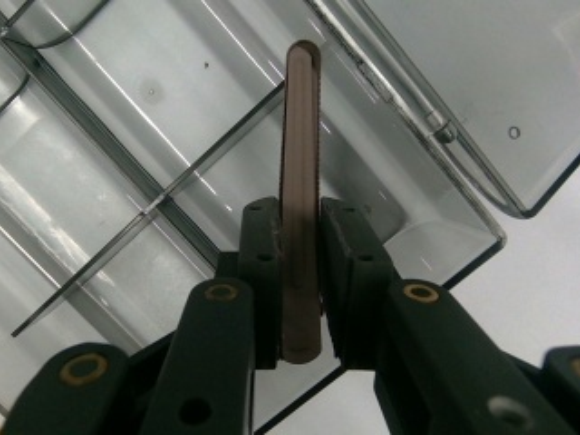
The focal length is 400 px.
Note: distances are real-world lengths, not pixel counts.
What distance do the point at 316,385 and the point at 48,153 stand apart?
11.1 cm

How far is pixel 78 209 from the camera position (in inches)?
5.11

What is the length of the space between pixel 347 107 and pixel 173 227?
0.070m

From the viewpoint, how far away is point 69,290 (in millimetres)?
135

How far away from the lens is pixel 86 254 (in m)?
0.133

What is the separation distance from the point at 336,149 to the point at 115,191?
0.247ft

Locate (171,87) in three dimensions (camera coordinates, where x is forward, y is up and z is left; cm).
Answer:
(12.4, 4.2, 3.8)

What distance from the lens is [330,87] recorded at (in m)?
0.127

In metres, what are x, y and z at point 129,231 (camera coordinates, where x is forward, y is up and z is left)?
(0.132, -0.005, 0.055)

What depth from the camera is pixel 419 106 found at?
0.283 feet

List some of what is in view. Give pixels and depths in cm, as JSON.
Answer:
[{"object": "strip", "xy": [299, 136], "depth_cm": 8.9}]

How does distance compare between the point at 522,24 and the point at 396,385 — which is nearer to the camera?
the point at 396,385

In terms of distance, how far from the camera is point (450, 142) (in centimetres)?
8.8

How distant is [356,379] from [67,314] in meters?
0.108

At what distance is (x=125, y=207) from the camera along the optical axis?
0.131 meters

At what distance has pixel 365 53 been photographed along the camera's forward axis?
8.4cm

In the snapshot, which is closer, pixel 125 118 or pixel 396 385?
pixel 396 385

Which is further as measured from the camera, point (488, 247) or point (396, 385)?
point (488, 247)
